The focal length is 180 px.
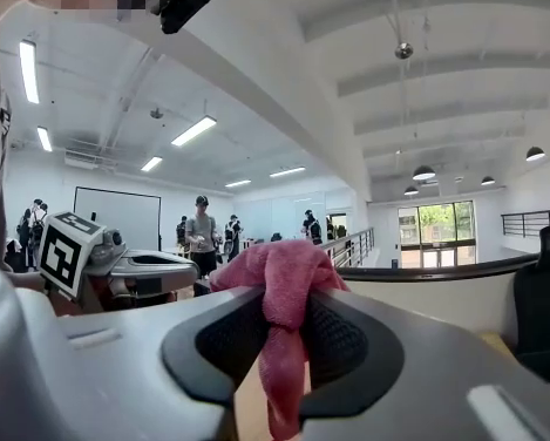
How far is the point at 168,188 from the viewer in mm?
5566

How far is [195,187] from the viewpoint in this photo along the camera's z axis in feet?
20.438

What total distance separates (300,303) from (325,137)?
2301mm

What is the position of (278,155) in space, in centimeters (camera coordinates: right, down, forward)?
(9.9, -209.6, 543.6)

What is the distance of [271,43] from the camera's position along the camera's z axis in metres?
1.106

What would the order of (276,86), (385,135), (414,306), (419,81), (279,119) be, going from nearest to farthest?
(414,306)
(276,86)
(279,119)
(419,81)
(385,135)

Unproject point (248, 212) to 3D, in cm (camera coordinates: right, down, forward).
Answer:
(-98.6, -27.2, 641.3)

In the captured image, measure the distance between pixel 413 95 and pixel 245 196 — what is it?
5.857 metres

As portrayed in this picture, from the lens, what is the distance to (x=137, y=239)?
2.205m

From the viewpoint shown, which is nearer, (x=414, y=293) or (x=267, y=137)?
(x=414, y=293)

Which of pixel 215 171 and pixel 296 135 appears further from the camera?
pixel 215 171

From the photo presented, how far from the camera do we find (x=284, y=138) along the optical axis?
437.7 centimetres

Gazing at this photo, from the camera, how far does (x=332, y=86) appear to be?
2534mm

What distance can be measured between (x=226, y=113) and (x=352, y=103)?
2598 mm

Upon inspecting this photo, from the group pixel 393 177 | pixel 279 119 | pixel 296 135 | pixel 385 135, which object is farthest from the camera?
pixel 393 177

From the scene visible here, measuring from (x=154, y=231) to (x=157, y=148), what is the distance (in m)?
3.397

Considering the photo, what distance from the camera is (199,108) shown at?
3.004 meters

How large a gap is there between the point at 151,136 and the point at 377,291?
209.09 inches

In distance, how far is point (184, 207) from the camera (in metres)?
5.956

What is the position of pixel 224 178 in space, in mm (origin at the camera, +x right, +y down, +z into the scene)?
(-1951, -1573, 6550)

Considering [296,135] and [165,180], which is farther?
[165,180]

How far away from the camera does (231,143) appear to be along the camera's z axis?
4520 millimetres

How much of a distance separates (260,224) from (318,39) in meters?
5.282
